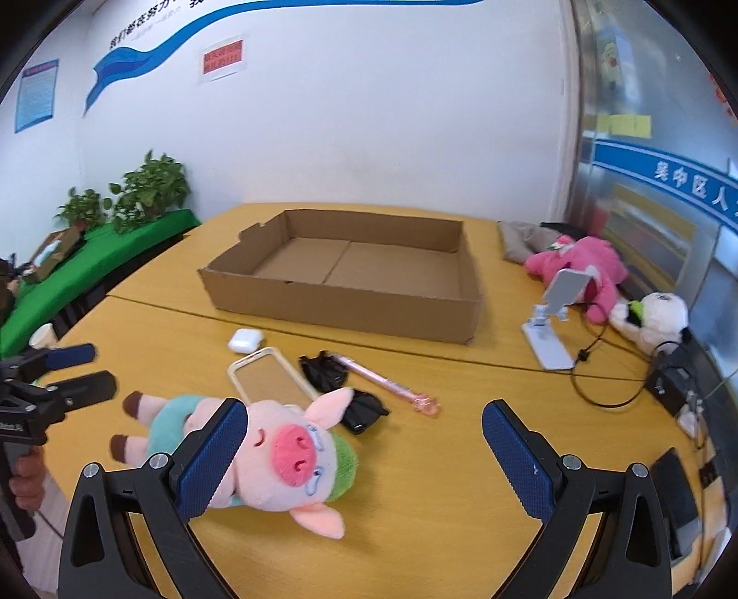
Q: distance between the spot at column 419, row 211 and the spot at column 489, row 128? Report lengths in mm.
Answer:
428 mm
How far from the spot at column 306, row 288 is the spot at column 317, row 294? Report lengths in mm.
Answer:
17 mm
Out of the spot at column 500, row 338 and the spot at column 399, row 451, which is closer in?
Answer:
the spot at column 399, row 451
Tell me how far into the scene the spot at column 489, row 128 sits, measured from the camera. Report lengths in mm.
Answer:
775 mm
Along the viewing direction, how far away is the spot at column 318, row 274? Report lengths in mm.
Answer:
554 mm
